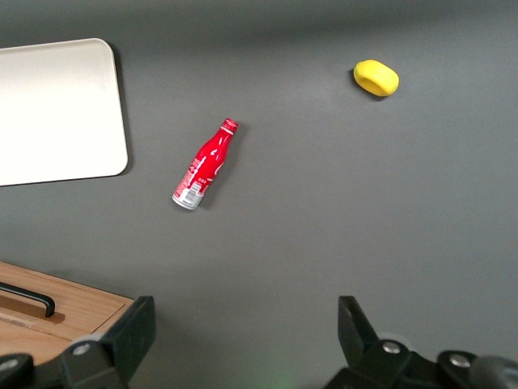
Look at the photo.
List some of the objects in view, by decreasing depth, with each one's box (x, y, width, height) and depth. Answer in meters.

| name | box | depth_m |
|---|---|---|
| white tray | [0, 39, 128, 147] | 0.631 |
| red bottle | [172, 118, 66, 92] | 0.584 |
| wooden drawer box | [0, 262, 133, 102] | 0.575 |
| yellow foam object | [354, 59, 45, 37] | 0.553 |

